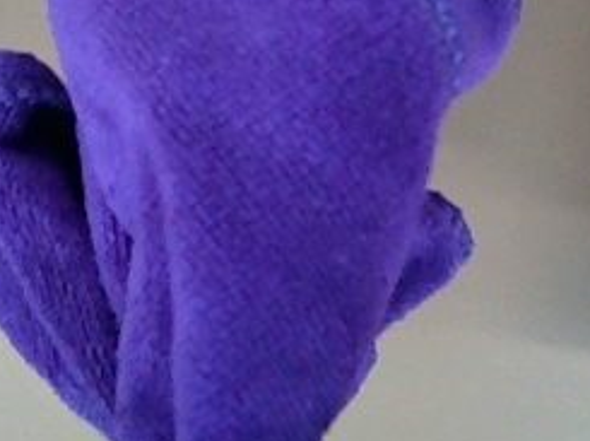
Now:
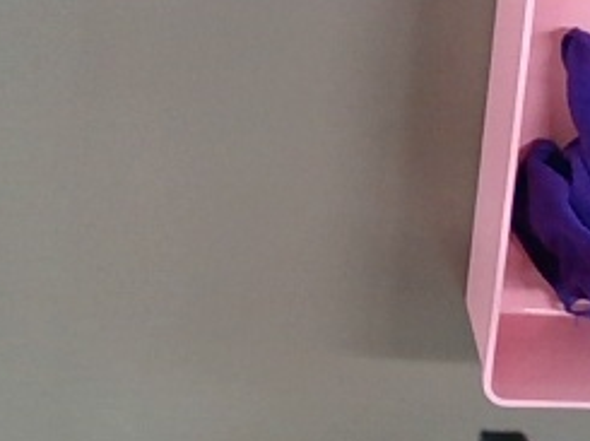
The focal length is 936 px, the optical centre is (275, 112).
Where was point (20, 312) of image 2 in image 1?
hidden
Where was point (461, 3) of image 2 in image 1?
out of view
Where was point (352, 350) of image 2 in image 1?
[518, 338]
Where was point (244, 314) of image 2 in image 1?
hidden
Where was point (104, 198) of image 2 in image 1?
hidden
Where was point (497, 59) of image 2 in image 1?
out of view
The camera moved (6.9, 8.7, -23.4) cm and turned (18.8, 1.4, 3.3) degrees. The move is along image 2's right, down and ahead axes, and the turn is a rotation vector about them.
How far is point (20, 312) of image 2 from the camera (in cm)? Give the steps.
Same point in image 1: hidden, so can't triangulate
Depth ≈ 63.3 cm
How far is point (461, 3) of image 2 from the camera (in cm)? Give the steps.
Same point in image 1: out of view, so can't triangulate
Depth ≈ 58.3 cm
